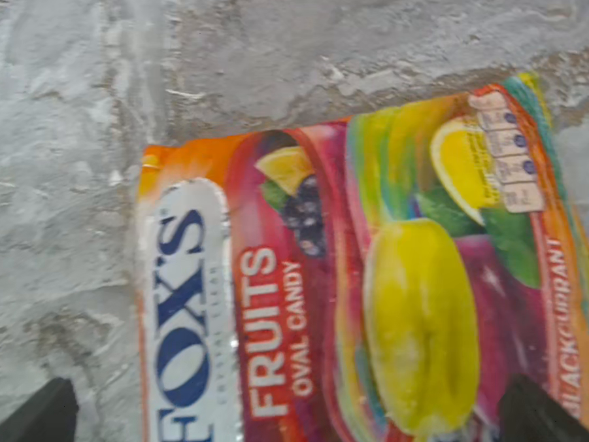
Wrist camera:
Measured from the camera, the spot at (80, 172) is 189 millimetres away.
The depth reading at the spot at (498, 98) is 142 millimetres.
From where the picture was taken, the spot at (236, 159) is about 151 millimetres away.
